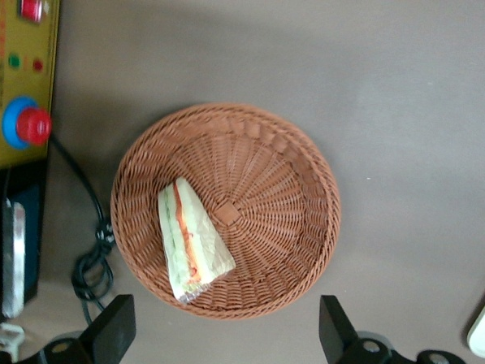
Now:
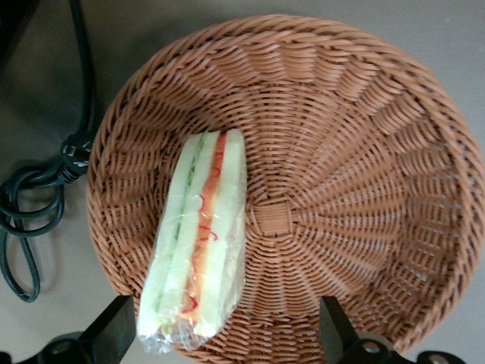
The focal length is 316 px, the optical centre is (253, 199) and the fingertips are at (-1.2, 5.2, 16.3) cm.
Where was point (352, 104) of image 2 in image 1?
[257, 139]
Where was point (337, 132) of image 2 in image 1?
[253, 155]
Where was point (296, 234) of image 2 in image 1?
[244, 218]
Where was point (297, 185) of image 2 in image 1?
[228, 189]
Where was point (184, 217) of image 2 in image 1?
[173, 234]
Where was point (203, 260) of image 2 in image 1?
[190, 248]
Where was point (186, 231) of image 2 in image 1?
[177, 240]
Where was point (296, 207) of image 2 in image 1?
[234, 201]
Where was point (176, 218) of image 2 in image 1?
[170, 236]
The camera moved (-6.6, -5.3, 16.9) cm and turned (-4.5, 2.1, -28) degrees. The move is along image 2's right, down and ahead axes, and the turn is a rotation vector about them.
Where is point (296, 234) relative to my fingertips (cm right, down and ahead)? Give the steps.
Match in image 1: (244, 218)
Lens distortion: small
With the camera's turn undone = (244, 218) rotated by (4.5, -2.1, 28) degrees = (231, 185)
Disparity in x = 231 - 296 = -65 px
Pixels from centre = 231 - 253 = -22 px
Depth = (focal length · move right - pixels from centre · move ahead) / disparity = (316 · (-6.6) - (-22) · 16.9) / (-65) = (-2085.6 - (-371.8)) / (-65) = -1713.8 / (-65) = 26.4 cm
Right of the camera = (x - centre x) · depth / focal length = (296 - 253) · 26.4 / 316 = 3.6 cm
Down from the camera = (y - centre y) · depth / focal length = (234 - 199) · 26.4 / 316 = 2.9 cm
From the fingertips = (right, down, depth) - fingertips = (3.6, 2.9, 26.4) - (-1.2, 5.2, 16.3) = (4.8, -2.3, 10.1) cm
Between the fingers? no
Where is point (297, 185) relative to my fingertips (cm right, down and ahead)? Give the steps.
Match in image 1: (228, 189)
Lens distortion: small
With the camera's turn undone = (228, 189) rotated by (4.5, -2.1, 28) degrees = (230, 151)
Disparity in x = 230 - 297 = -67 px
Pixels from centre = 230 - 253 = -23 px
Depth = (focal length · move right - pixels from centre · move ahead) / disparity = (316 · (-6.6) - (-23) · 16.9) / (-67) = (-2085.6 - (-388.7)) / (-67) = -1696.9 / (-67) = 25.3 cm
Right of the camera = (x - centre x) · depth / focal length = (297 - 253) · 25.3 / 316 = 3.5 cm
Down from the camera = (y - centre y) · depth / focal length = (185 - 199) · 25.3 / 316 = -1.1 cm
From the fingertips = (right, down, depth) - fingertips = (3.5, -1.1, 25.3) - (-1.2, 5.2, 16.3) = (4.7, -6.3, 9.0) cm
Between the fingers? no
